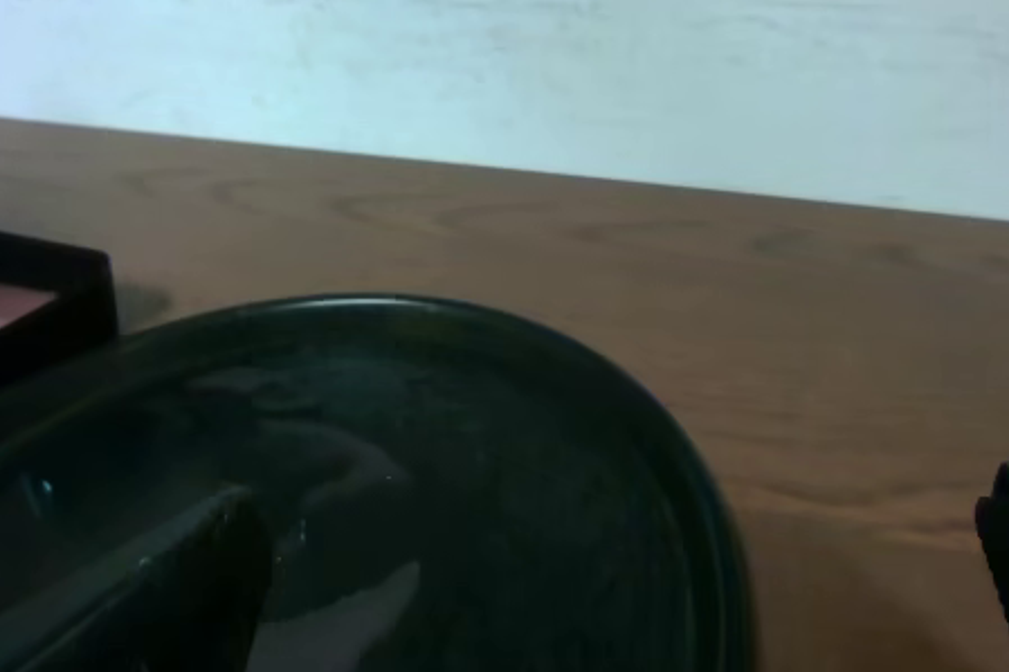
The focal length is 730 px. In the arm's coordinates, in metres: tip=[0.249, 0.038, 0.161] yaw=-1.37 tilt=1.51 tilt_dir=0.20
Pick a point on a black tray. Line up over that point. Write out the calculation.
Black tray: pixel (479, 482)
Spot straight below the gripper: below the picture
Offset right in the picture ≈ -0.052 m
Offset up in the picture ≈ 0.169 m
Picture right, in the arm's axes = (cos(yaw), sin(yaw)) = (cos(-1.37), sin(-1.37)) = (0.199, -0.980)
Picture up, in the arm's axes = (-sin(yaw), cos(yaw)) = (0.980, 0.199)
Move = offset right · picture right + offset up · picture up = -0.052 · (0.199, -0.980) + 0.169 · (0.980, 0.199) = (0.155, 0.085) m
Target = tip + move = (0.249, 0.038) + (0.155, 0.085) = (0.404, 0.123) m
Length of the move = √(0.155² + 0.085²) = 0.177 m
Lined up before the move (within 0.02 m)? 0.177 ≥ 0.02, so no
